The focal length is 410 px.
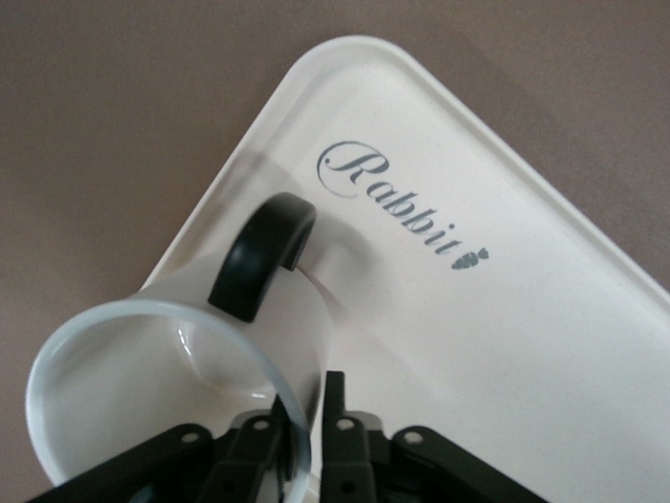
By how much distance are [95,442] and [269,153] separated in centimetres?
13.0

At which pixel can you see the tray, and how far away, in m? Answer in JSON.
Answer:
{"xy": [544, 346], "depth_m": 0.192}

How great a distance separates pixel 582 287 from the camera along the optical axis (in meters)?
0.181

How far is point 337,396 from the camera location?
141mm

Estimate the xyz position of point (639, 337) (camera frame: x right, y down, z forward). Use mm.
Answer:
(138, 38, 184)

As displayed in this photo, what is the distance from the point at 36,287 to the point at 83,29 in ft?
0.453

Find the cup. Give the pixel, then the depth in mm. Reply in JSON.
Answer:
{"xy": [169, 367], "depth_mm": 185}

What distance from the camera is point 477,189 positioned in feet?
0.569

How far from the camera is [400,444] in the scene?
0.108m

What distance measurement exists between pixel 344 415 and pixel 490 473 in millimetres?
45

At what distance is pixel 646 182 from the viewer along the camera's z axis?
0.167 m

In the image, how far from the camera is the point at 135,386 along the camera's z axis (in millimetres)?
164

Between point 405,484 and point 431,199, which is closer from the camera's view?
point 405,484

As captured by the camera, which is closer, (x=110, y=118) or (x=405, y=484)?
(x=405, y=484)

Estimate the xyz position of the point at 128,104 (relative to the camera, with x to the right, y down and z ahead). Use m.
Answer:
(-0.097, -0.070, 0.185)

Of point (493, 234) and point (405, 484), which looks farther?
point (493, 234)

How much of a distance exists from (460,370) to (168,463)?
145 mm

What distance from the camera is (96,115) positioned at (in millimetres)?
189

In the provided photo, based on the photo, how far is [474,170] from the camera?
0.171 m
